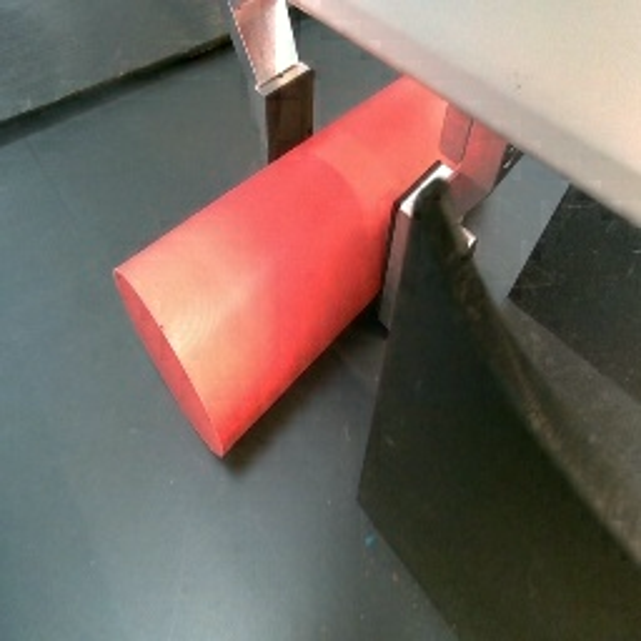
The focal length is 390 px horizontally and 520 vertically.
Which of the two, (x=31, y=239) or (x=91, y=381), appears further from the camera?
(x=31, y=239)

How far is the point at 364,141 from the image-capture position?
142 millimetres

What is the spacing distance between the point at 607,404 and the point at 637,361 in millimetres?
13

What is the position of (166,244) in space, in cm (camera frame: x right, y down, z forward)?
(-4.3, -1.7, 11.5)

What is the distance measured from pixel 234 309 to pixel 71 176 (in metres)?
0.13

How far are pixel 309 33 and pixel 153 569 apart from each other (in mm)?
259

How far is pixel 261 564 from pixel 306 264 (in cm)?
6.4

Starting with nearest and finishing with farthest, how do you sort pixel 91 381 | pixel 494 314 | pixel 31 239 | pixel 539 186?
pixel 494 314 < pixel 91 381 < pixel 31 239 < pixel 539 186

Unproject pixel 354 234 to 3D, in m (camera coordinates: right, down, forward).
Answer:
(0.014, -0.022, 0.129)

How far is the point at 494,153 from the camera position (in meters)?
0.10

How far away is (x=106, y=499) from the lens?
107 millimetres

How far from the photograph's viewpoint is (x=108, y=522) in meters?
0.10

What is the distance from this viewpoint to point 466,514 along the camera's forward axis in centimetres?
6.9

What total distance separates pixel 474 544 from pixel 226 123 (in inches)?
7.42

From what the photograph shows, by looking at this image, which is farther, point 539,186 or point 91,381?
point 539,186

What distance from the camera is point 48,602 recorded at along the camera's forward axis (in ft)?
0.31

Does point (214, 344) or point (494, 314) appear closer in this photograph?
point (494, 314)

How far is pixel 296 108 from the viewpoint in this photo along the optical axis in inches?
6.05

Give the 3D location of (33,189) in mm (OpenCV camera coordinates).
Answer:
(-126, -46, 175)

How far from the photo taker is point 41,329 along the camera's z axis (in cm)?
13.6

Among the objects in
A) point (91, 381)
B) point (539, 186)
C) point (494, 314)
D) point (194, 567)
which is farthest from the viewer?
point (539, 186)

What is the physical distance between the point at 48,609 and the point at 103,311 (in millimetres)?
73

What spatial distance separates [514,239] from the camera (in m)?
0.16
